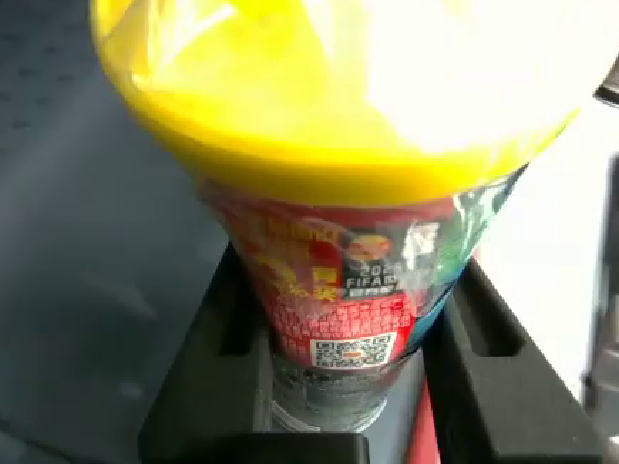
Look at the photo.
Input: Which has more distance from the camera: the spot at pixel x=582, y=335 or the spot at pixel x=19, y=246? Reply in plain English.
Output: The spot at pixel x=582, y=335 is farther.
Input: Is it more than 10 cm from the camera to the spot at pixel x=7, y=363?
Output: Yes.
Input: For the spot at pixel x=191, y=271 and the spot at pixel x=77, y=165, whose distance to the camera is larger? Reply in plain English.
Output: Farther: the spot at pixel x=77, y=165
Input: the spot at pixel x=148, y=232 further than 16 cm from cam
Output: Yes.
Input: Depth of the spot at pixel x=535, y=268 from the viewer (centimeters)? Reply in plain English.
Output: Close to 46.9 cm.
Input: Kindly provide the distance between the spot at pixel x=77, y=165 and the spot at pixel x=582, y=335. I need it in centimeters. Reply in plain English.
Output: Straight line: 44.9 cm.
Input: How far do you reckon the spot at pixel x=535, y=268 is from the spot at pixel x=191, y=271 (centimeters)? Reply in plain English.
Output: About 35.4 cm apart.
